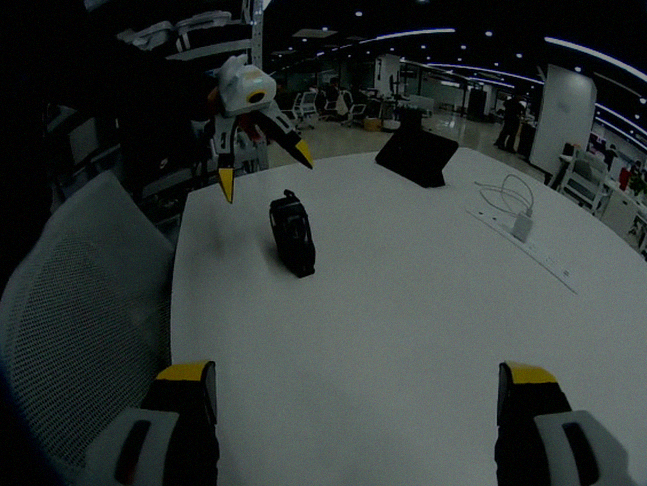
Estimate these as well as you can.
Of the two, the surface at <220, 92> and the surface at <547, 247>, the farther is the surface at <547, 247>.
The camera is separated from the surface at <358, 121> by 495.1 cm.
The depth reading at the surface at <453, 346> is 22.4 cm.
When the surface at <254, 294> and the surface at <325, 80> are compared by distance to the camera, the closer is the surface at <254, 294>.
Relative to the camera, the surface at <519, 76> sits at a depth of 340.2 cm.
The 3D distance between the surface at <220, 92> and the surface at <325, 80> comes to 658.0 cm.
